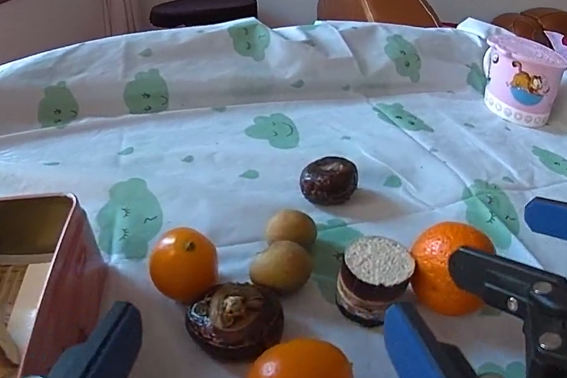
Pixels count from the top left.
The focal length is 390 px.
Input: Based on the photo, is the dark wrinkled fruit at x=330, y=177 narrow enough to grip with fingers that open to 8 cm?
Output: Yes.
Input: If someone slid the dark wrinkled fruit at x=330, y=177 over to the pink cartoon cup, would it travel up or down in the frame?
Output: up
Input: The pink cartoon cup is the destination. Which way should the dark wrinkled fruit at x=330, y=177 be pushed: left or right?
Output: right
